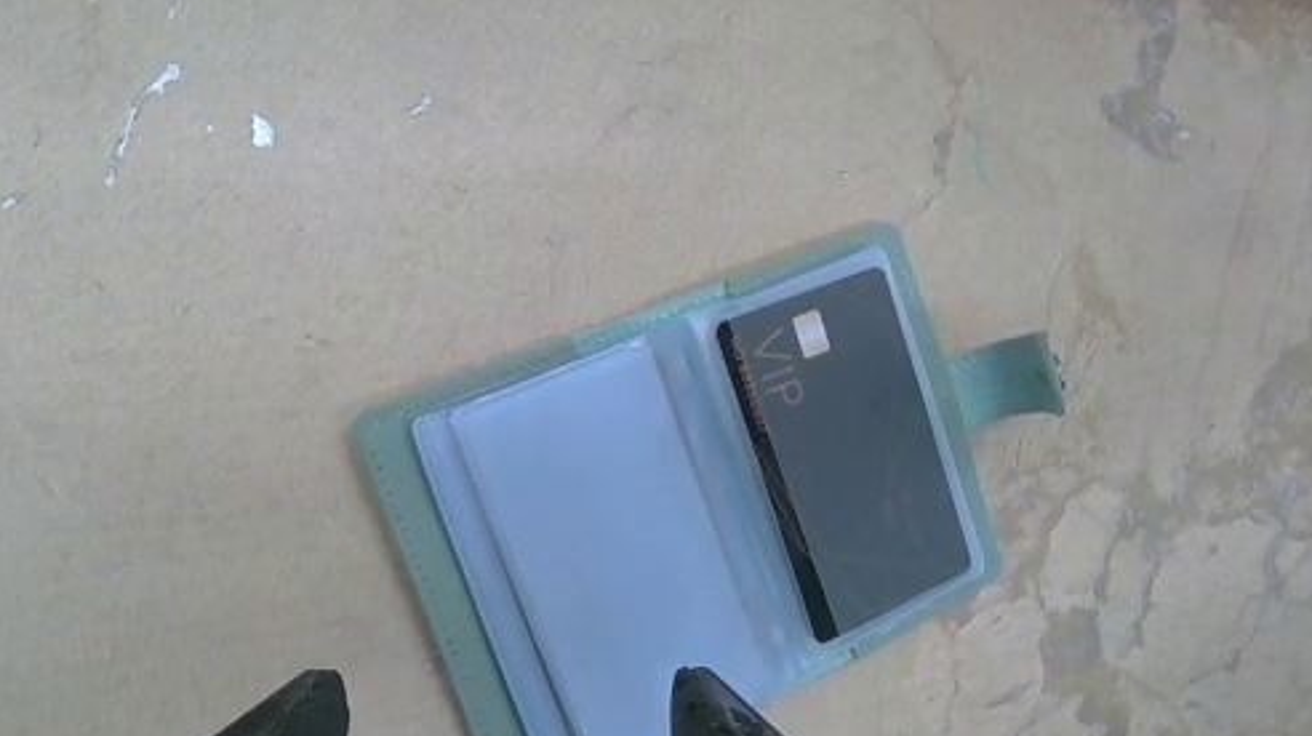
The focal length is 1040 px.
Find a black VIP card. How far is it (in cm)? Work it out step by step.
Position in the image: (820, 361)
Opposite edges: (798, 296), (900, 607)
Apparent size = sqrt((900 - 798)^2 + (607 - 296)^2) = 327 px
Real size ≈ 8.5 cm
Depth = focal length * real size / apparent size = 1040 * 8.5 / 327 = 27.0 cm
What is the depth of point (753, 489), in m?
0.258
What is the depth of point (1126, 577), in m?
0.316
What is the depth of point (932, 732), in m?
0.288
